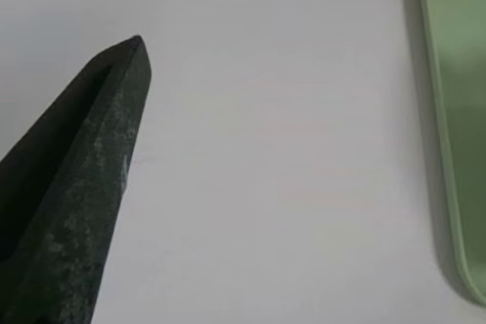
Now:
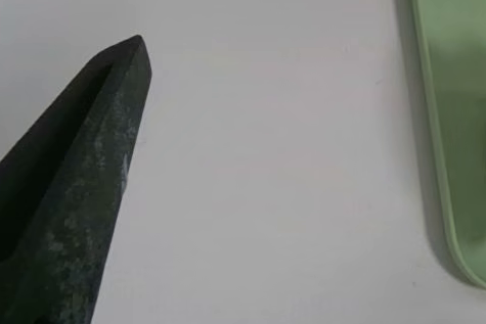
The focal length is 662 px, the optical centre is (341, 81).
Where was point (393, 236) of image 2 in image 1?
[401, 256]
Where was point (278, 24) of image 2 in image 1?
[286, 37]
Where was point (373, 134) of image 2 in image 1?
[382, 151]
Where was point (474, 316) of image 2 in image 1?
out of view
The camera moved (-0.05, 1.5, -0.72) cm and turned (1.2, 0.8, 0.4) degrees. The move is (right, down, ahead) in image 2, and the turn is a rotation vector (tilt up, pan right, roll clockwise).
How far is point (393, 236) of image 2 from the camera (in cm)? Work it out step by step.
Match in image 1: (401, 256)
Lens distortion: small
With the camera's turn undone = (401, 256) rotated by (-1.2, -0.8, -0.4) degrees = (393, 270)
Shift in y = 270 - 236 = 34 px
Pixels from centre = 270 - 81 = 189 px
Depth = (focal length * move down - pixels from centre * move ahead) / shift = (662 * 1.5 - 189 * (-0.72)) / 34 = (993 - (-136.08)) / 34 = 1129.08 / 34 = 33.2 cm
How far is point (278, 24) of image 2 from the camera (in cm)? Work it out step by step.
Match in image 1: (286, 37)
Lens distortion: small
With the camera's turn undone = (286, 37) rotated by (-1.2, -0.8, -0.4) degrees = (276, 51)
Shift in y = 51 - 24 = 27 px
Pixels from centre = 51 - 81 = -30 px
Depth = (focal length * move down - pixels from centre * move ahead) / shift = (662 * 1.5 - (-30) * (-0.72)) / 27 = (993 - 21.6) / 27 = 971.4 / 27 = 36.0 cm
